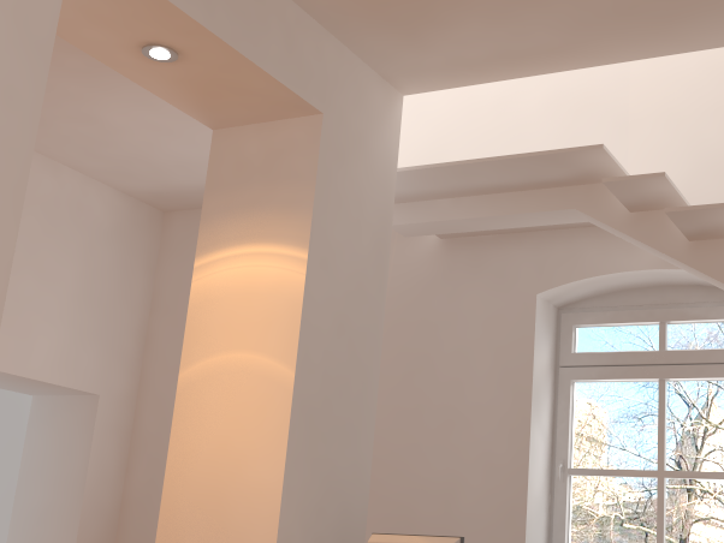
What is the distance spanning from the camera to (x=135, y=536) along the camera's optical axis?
7.21 metres

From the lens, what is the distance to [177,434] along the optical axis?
15.7ft

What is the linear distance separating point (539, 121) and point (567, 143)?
25cm

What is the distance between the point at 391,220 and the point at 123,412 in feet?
9.80

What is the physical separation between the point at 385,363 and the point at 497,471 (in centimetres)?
101

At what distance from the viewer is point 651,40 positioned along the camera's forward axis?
15.4 ft

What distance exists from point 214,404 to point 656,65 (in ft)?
10.9

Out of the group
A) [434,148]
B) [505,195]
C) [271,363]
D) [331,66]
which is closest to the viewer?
[271,363]

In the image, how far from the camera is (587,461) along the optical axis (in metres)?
7.91

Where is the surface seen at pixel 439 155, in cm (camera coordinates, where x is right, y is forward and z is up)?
(50, 680, 74)

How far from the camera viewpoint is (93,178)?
7.29 m

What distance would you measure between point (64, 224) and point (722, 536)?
4919 millimetres

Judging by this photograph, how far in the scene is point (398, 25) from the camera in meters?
4.81

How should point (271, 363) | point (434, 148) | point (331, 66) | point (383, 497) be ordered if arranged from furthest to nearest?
1. point (434, 148)
2. point (383, 497)
3. point (331, 66)
4. point (271, 363)

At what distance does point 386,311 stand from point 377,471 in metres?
0.99

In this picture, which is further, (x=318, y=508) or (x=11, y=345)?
(x=11, y=345)

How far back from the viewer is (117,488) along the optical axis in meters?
7.33

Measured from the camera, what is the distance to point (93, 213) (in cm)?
728

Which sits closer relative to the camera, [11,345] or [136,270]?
[11,345]

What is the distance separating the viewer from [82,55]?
546 cm

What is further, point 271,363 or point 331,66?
point 331,66

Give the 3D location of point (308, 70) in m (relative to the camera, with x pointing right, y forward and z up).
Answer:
(-0.24, 4.77, 0.90)

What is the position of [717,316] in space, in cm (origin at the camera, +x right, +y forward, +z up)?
(201, 593, -26)
